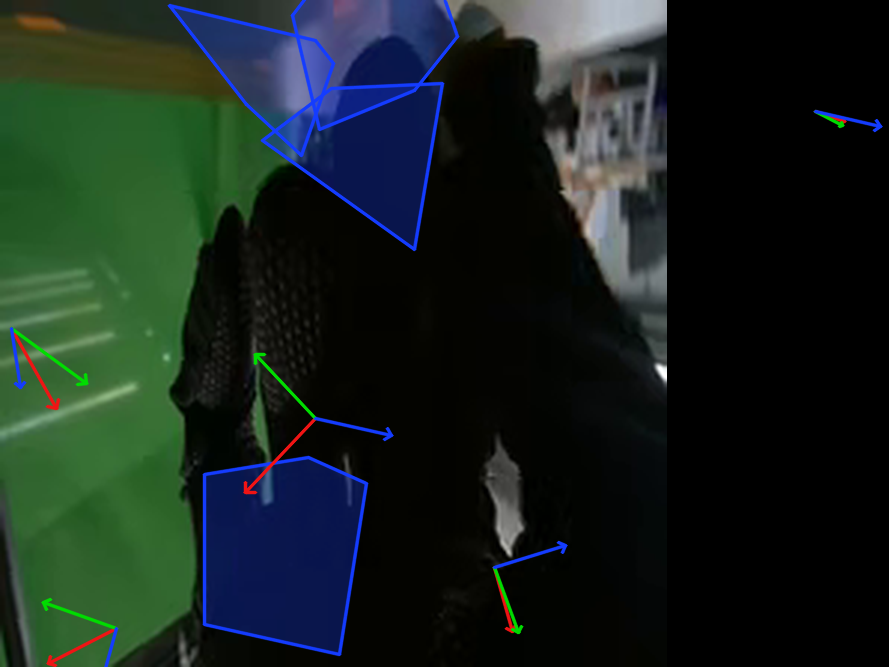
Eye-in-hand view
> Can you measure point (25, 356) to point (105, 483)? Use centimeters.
33 cm.
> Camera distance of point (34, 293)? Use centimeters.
98 cm.
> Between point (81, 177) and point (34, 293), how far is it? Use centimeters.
23 cm.
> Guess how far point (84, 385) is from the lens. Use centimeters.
108 cm.
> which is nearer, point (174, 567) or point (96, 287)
Point (96, 287).
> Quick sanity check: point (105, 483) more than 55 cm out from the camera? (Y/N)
Y.
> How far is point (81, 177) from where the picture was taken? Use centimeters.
102 cm.
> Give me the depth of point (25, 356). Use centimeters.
98 cm.
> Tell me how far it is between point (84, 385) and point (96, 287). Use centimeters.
18 cm.
